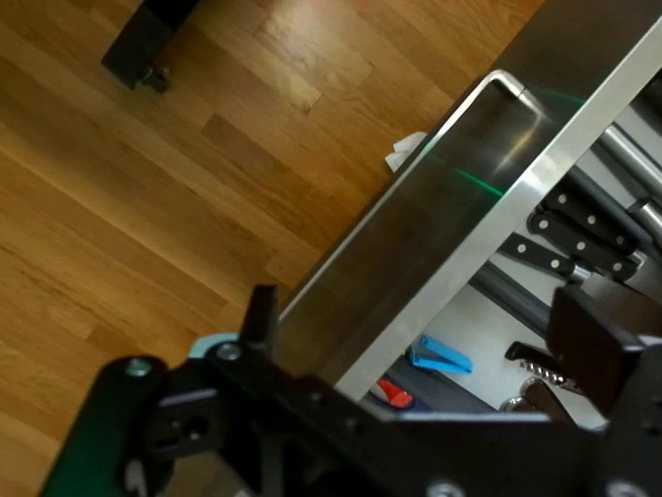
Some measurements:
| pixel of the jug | jug not found |
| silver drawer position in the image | (x=475, y=250) |
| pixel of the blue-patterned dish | not in this picture |
